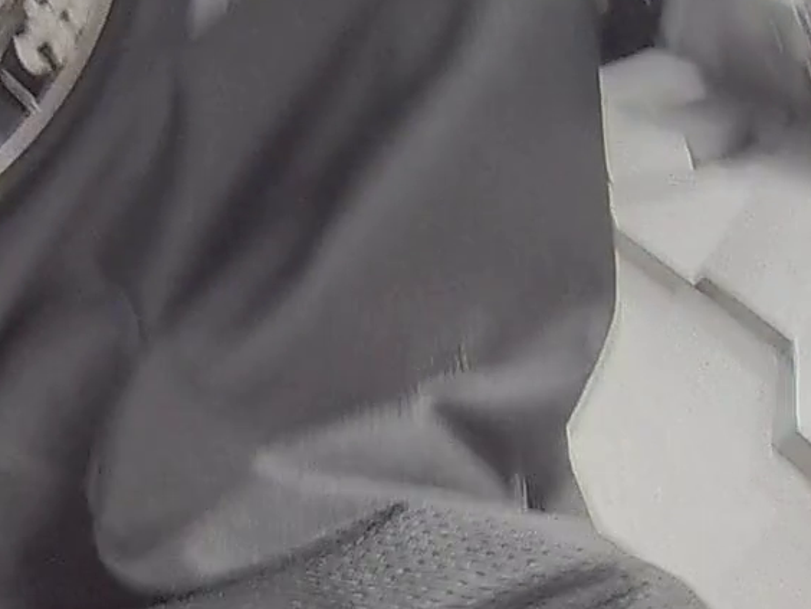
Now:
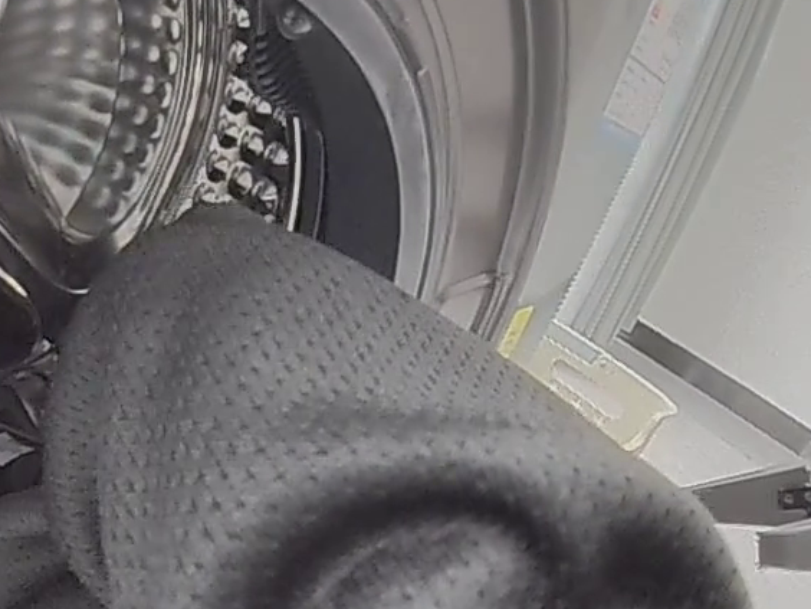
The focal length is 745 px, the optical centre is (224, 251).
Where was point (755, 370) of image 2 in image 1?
[636, 214]
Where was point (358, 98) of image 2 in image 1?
out of view
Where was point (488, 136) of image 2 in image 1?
out of view
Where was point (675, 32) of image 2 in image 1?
out of view
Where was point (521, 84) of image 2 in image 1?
out of view
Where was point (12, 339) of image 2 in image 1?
out of view
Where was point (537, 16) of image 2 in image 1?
out of view
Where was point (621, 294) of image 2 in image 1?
hidden
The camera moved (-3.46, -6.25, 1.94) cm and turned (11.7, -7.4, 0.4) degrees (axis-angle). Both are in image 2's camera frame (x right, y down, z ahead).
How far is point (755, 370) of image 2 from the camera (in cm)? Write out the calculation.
In image 1: (636, 214)
Lens distortion: too large to triangulate
Estimated depth ≈ 194.4 cm
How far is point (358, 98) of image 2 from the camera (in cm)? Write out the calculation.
In image 1: out of view, so can't triangulate
Estimated depth ≈ 23.5 cm
